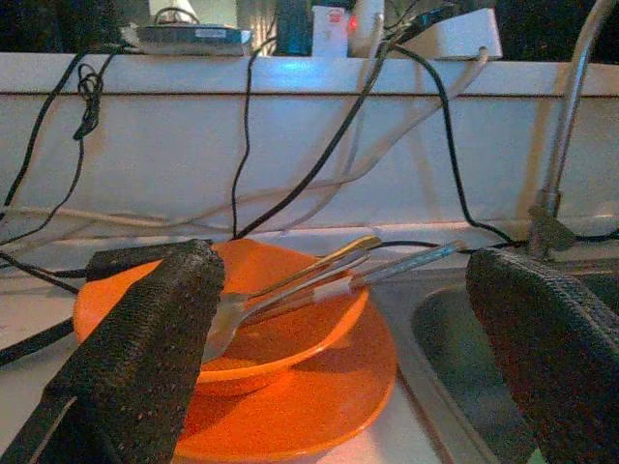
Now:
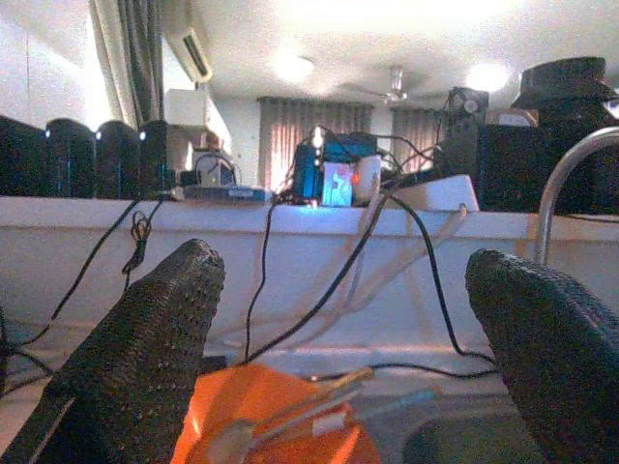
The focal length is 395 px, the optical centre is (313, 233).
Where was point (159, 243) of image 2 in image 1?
[116, 108]
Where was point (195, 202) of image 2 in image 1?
[155, 52]
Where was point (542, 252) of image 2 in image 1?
[572, 105]
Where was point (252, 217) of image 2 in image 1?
[228, 73]
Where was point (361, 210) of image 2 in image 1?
[359, 60]
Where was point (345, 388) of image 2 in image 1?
[349, 256]
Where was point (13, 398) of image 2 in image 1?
out of view
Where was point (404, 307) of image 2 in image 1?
[410, 179]
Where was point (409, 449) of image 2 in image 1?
[418, 320]
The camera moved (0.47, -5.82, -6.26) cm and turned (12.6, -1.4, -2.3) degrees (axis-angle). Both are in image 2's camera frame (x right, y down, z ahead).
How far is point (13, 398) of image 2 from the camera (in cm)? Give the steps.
In image 1: out of view, so can't triangulate
Depth by eye ≈ 45.6 cm
